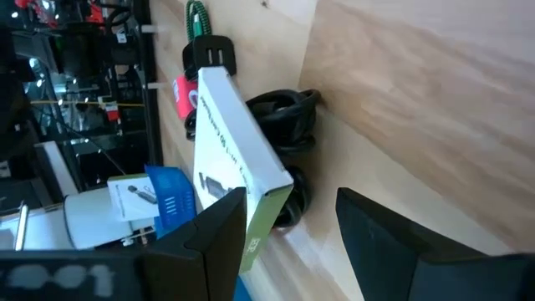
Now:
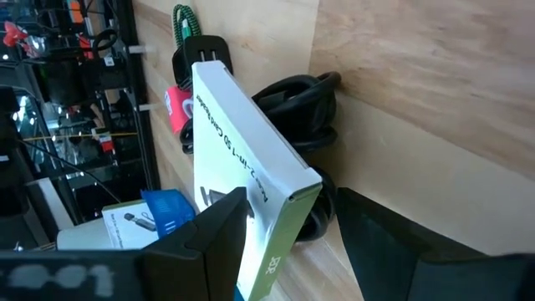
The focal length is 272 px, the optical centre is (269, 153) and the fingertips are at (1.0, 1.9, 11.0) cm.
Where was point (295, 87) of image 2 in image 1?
[284, 100]
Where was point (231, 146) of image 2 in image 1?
[226, 145]
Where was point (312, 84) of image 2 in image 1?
[297, 101]
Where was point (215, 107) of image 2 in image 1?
[215, 110]
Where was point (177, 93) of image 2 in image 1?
[185, 83]
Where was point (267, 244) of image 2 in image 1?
[248, 228]
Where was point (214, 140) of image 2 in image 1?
[212, 136]
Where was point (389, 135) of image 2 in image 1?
[355, 147]
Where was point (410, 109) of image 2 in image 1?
[370, 130]
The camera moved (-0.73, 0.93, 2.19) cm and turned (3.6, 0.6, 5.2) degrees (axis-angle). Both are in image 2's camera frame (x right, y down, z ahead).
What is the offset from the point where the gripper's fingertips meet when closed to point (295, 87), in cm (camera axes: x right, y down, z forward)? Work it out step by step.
Match in image 1: (284, 100)
Lens distortion: small
Corrected for the turn = (284, 100) rotated by (-3.6, -0.6, -5.2) degrees = (277, 117)
Parallax in y = 117 - 87 = 30 px
Pixels from centre = 117 - 153 = -36 px
Depth = (focal length * move down - pixels from centre * move ahead) / parallax = (272 * 0.93 - (-36) * 2.19) / 30 = (252.96 - (-78.84)) / 30 = 331.8 / 30 = 11.1 cm
Right of the camera = (x - centre x) * depth / focal length = (295 - 269) * 11.1 / 272 = 1.1 cm
Down from the camera = (y - centre y) * depth / focal length = (87 - 153) * 11.1 / 272 = -2.7 cm
Offset = (right, down, depth) - fingertips = (1.1, -2.7, 11.1) - (1.0, 1.9, 11.0) = (0.1, -4.6, 0.1) cm
Between the fingers? no
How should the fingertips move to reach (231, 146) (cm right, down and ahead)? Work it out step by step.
Match in image 1: (226, 145)
Lens distortion: small
Corrected for the turn = (226, 145) rotated by (-3.6, -0.6, -5.2) degrees = (223, 166)
Parallax in y = 166 - 146 = 20 px
Pixels from centre = 166 - 153 = 13 px
Depth = (focal length * move down - pixels from centre * move ahead) / parallax = (272 * 0.93 - 13 * 2.19) / 20 = (252.96 - 28.47) / 20 = 224.49 / 20 = 11.2 cm
Right of the camera = (x - centre x) * depth / focal length = (231 - 269) * 11.2 / 272 = -1.6 cm
Down from the camera = (y - centre y) * depth / focal length = (146 - 153) * 11.2 / 272 = -0.3 cm
Offset = (right, down, depth) - fingertips = (-1.6, -0.3, 11.2) - (1.0, 1.9, 11.0) = (-2.6, -2.2, 0.2) cm
Between the fingers? no
